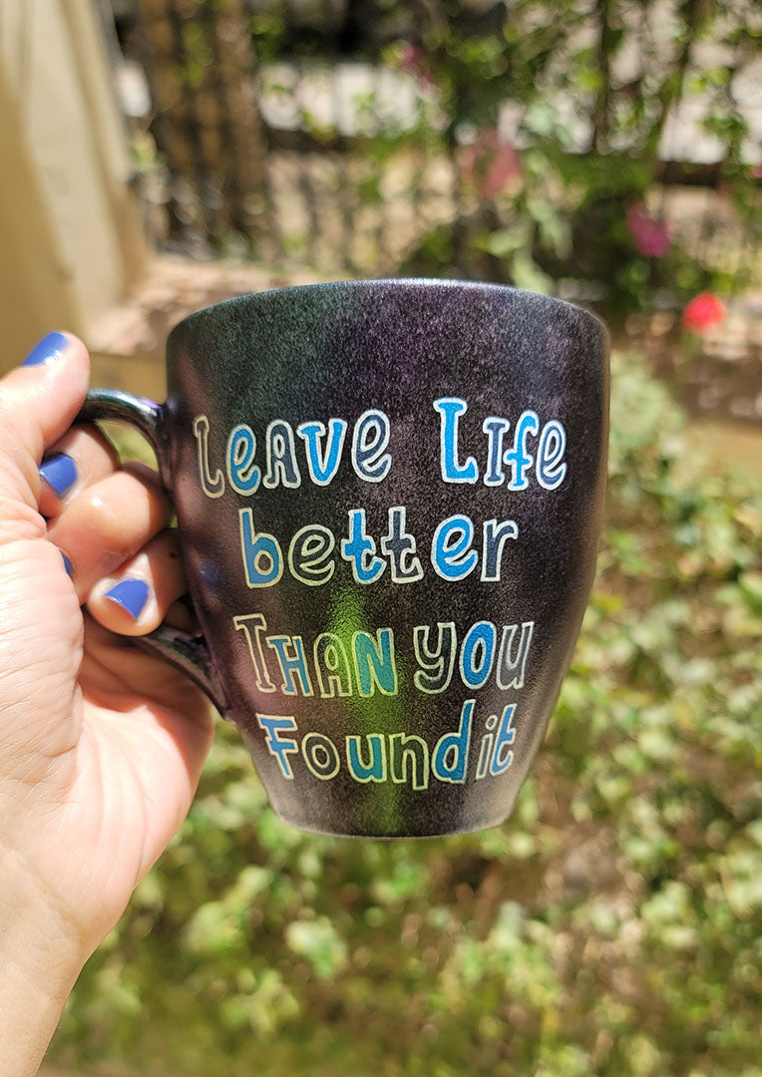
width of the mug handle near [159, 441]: 32 millimeters
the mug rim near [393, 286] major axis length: 79 millimeters
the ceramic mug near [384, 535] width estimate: 79 millimeters
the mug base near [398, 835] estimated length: 47 millimeters
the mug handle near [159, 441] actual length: 74 millimeters
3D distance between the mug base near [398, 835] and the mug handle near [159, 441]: 96 millimeters
